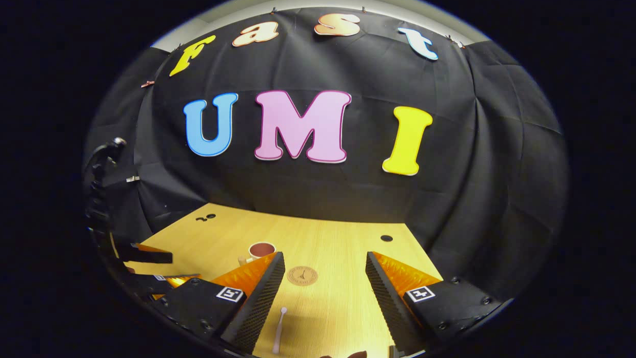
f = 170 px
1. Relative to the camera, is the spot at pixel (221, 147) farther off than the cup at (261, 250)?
Yes
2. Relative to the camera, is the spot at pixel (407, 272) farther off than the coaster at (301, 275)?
No
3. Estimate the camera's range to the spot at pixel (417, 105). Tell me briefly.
49.3 centimetres, roughly.
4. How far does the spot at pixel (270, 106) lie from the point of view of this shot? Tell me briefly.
Somewhere near 53.8 centimetres.
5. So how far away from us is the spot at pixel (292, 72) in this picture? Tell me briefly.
Approximately 49.1 centimetres.
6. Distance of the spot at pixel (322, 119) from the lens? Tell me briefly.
55.4 centimetres.
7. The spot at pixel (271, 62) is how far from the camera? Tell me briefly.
About 47.3 centimetres.
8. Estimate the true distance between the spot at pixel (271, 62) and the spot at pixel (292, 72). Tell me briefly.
My estimate is 11.1 centimetres.
